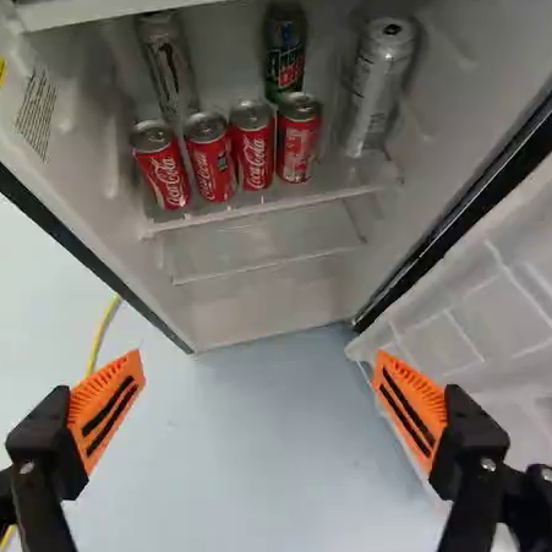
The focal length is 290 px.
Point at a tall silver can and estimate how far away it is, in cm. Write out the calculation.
Pixel: (380, 87)
Edges: (353, 84), (399, 90)
Span in pixels = sqrt((399 - 353)**2 + (90 - 84)**2) = 46 px
True span ~ 5.7 cm
Distance from the camera = focal length * true span / span in pixels = 290 * 5.7 / 46 = 35.9 cm
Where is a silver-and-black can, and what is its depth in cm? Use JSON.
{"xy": [168, 66], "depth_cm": 39.8}
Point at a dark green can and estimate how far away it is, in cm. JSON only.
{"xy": [285, 50], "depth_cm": 43.3}
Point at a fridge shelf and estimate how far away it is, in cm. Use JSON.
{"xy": [277, 203], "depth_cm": 43.1}
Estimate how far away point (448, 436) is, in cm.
11.3
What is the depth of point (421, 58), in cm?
33.8
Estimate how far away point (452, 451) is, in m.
0.11
